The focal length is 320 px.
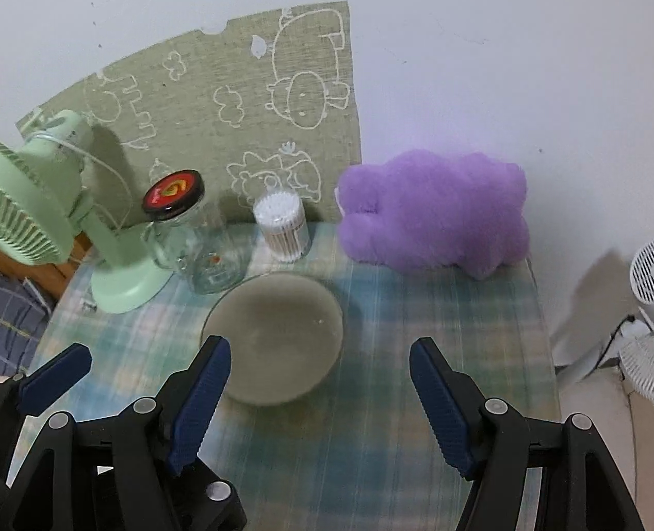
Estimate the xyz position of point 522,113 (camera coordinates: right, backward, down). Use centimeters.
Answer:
(21.8, -27.4, -16.7)

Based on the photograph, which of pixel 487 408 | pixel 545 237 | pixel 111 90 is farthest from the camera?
pixel 545 237

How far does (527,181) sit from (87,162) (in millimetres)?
648

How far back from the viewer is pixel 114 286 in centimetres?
37.9

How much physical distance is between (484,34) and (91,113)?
49.9 centimetres

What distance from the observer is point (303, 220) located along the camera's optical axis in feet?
1.191

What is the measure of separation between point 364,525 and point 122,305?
39.0 centimetres

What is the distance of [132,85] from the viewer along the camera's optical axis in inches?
11.59

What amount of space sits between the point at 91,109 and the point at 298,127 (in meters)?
0.307

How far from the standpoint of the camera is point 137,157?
0.381m

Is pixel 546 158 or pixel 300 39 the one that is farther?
pixel 546 158

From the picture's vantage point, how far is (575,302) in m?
0.516

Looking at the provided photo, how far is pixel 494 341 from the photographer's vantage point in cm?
28.5

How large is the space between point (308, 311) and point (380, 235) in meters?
0.115

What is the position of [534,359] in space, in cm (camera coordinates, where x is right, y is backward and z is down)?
(21.0, -26.3, 9.5)

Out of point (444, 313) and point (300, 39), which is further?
point (444, 313)

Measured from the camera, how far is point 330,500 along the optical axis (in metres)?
0.214

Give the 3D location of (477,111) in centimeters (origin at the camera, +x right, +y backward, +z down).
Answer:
(16.4, -28.7, -16.5)

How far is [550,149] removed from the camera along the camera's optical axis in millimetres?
298

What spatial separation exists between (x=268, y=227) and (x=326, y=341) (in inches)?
5.95

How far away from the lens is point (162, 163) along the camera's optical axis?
38.9 centimetres

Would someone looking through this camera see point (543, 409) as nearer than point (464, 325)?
Yes

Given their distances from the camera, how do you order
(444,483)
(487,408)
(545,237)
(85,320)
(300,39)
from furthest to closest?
(545,237)
(85,320)
(300,39)
(444,483)
(487,408)
